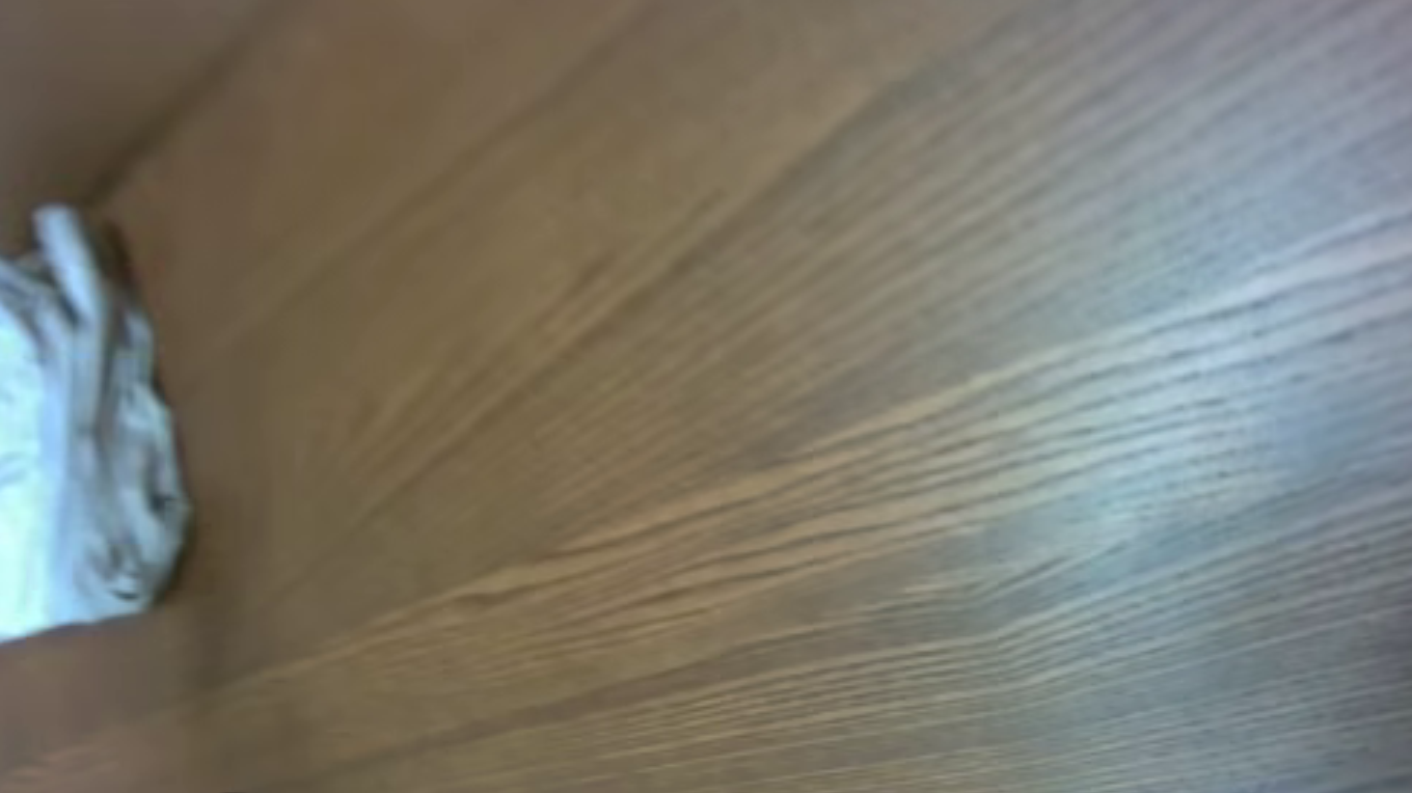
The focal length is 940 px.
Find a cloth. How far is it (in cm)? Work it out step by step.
Position in the image: (67, 507)
Opposite edges: (54, 206), (68, 623)
Size in the image = √((68 - 54)² + (623 - 206)²) = 417 px
Real size ≈ 29.7 cm
Distance from the camera = focal length · real size / size in the image = 940 · 29.7 / 417 = 66.9 cm
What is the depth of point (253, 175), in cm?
59.2
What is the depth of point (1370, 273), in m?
0.28
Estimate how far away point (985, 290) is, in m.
0.35
